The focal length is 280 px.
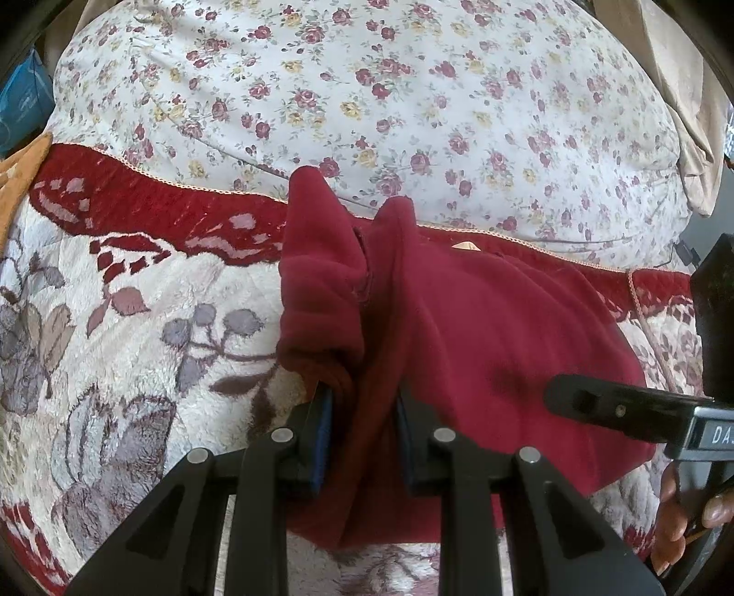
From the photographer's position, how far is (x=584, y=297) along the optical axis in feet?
0.81

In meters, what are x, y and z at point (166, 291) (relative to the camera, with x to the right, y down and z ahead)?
(-0.160, -0.013, 0.189)

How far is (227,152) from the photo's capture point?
11.11 inches

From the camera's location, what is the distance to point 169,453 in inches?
4.63

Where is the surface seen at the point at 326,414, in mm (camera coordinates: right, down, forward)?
(-13, 38, 93)

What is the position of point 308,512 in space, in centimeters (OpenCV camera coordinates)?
(-2.3, 8.7, 9.5)

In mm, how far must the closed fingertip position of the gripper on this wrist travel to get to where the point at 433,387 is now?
46

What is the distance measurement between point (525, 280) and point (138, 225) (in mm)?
419

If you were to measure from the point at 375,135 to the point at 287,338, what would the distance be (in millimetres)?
288

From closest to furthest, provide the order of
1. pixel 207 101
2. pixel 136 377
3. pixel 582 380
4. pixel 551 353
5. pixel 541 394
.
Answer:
pixel 582 380
pixel 136 377
pixel 541 394
pixel 551 353
pixel 207 101

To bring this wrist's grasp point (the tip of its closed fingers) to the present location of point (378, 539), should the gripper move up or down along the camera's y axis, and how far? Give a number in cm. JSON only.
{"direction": "down", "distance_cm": 7.6}

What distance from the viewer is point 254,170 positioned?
0.991ft

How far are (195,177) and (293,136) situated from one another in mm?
141

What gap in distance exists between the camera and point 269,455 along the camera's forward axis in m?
0.07

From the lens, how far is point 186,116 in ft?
0.81

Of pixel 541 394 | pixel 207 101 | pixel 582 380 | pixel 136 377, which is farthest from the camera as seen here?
pixel 207 101

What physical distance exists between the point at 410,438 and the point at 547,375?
15.1 cm

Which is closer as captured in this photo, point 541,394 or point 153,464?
point 153,464

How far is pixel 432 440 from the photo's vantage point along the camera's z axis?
75 millimetres

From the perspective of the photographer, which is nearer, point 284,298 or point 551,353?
point 284,298

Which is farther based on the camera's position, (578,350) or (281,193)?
(281,193)

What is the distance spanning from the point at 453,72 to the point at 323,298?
0.36m

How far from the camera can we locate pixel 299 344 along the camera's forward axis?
0.361 feet

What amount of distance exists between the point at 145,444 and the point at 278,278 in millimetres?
162

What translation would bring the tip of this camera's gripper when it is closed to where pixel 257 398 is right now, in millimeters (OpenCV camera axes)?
(-63, 20, 23)

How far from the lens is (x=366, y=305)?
5.63 inches

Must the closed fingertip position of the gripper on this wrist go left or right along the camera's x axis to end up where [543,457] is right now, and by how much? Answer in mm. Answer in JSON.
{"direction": "right", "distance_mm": 52}
